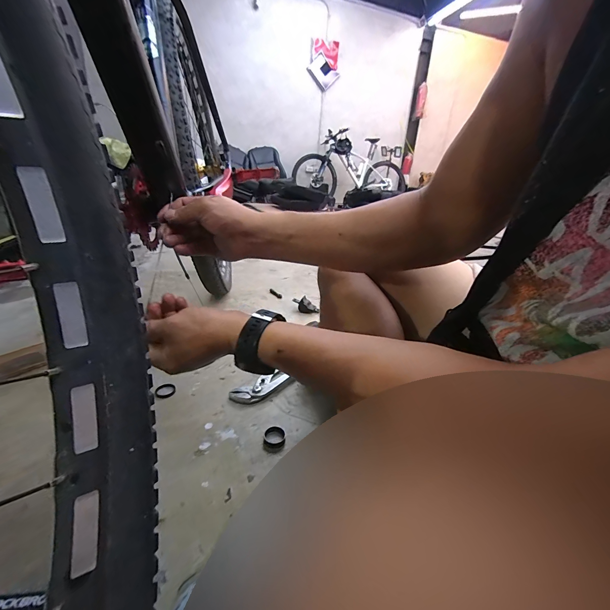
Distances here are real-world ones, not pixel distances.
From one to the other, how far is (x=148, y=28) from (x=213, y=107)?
296 mm

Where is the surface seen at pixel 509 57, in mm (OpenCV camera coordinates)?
(169, -205, 247)

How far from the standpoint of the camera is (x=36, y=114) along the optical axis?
0.151 m

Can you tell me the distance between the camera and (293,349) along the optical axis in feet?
0.915

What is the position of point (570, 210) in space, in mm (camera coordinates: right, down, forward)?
(190, -67, 213)

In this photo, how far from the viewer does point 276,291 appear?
3.299 ft

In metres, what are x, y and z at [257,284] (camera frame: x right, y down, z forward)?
(-0.165, -0.071, 1.029)

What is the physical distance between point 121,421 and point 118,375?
0.030 metres

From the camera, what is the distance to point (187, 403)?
1.659 ft

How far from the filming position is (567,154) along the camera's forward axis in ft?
0.660

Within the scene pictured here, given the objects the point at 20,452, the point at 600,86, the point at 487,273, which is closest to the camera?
the point at 600,86

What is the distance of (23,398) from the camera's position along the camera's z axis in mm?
479

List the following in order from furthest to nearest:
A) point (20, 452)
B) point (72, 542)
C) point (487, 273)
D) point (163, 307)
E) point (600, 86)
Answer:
point (20, 452)
point (163, 307)
point (487, 273)
point (600, 86)
point (72, 542)

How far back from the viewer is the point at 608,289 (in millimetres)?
202

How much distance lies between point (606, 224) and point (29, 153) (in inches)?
13.24

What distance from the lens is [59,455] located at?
6.44 inches

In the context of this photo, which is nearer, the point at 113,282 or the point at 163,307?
the point at 113,282

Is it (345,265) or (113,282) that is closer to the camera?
(113,282)

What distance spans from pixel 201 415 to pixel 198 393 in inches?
2.27

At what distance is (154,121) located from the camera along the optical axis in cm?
64.9

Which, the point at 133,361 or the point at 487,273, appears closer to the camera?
the point at 133,361

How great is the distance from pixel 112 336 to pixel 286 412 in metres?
0.350

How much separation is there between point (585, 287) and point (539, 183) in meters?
0.084
